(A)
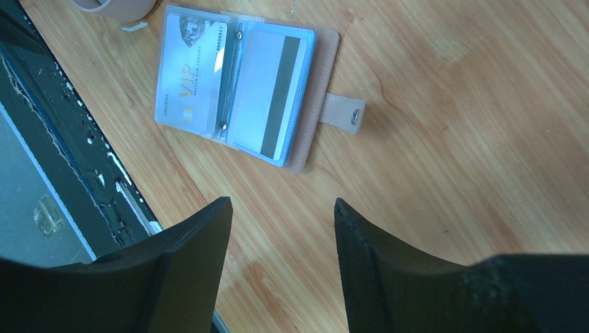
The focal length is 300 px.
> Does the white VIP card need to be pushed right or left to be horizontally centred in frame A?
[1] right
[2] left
[1] right
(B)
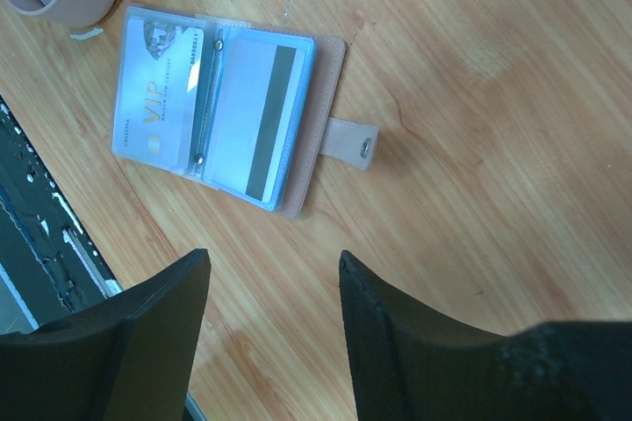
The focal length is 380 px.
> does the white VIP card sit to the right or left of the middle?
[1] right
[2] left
[2] left
